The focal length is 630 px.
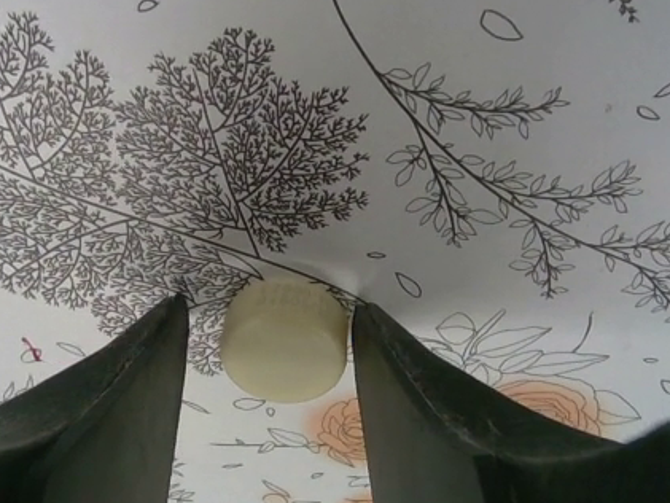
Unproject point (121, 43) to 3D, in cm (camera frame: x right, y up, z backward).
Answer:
(-4.0, 3.9, -11.4)

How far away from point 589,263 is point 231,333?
80 mm

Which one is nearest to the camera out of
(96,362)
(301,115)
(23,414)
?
(23,414)

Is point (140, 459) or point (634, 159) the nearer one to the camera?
point (140, 459)

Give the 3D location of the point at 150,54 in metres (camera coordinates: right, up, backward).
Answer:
(-0.035, 0.037, -0.115)

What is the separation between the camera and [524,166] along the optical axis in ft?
0.42

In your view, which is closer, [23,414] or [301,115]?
[23,414]

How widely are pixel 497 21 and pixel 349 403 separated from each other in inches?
4.02

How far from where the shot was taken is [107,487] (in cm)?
7.7

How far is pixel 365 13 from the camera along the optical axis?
0.11 m

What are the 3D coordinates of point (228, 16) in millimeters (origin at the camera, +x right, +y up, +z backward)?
(-19, 43, -111)

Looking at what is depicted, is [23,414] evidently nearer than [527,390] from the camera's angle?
Yes

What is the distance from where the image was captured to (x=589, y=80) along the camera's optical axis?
119 mm

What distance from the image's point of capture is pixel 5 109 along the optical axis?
0.12 meters

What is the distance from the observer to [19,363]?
0.532 feet

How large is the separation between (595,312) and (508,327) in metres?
0.02

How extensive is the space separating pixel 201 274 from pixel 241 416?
0.161ft

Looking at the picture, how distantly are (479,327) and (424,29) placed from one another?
0.07 metres

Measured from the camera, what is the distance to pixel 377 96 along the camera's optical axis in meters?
0.12

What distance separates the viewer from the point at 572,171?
0.13 meters

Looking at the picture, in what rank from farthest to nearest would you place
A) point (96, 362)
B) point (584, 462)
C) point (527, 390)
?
point (527, 390), point (96, 362), point (584, 462)

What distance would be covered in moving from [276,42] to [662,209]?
8.6 centimetres

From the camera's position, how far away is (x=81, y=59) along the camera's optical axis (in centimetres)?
11.5
